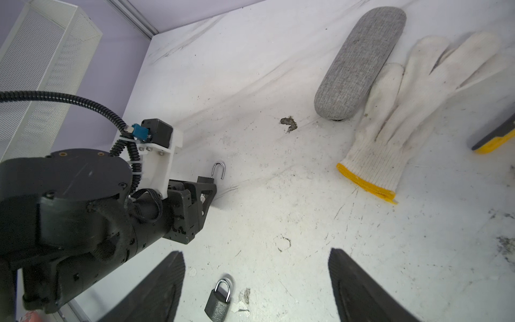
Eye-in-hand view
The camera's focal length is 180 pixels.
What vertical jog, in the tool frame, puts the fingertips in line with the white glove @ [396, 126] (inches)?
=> Up 0.8 in.
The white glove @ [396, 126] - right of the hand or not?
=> yep
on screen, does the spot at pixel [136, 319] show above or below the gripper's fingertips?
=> Below.
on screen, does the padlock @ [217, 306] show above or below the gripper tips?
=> Below.
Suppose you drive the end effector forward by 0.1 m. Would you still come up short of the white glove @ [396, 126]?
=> yep
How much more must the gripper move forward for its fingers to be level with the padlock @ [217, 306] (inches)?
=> Approximately 3.0 in.
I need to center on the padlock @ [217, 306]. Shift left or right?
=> Left!
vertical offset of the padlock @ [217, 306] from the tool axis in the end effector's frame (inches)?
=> Down 8.0 in.
